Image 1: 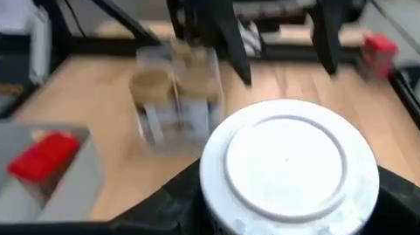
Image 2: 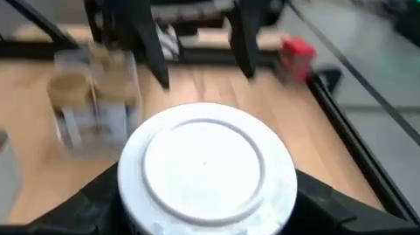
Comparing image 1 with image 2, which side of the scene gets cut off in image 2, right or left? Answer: left
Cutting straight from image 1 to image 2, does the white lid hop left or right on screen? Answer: left
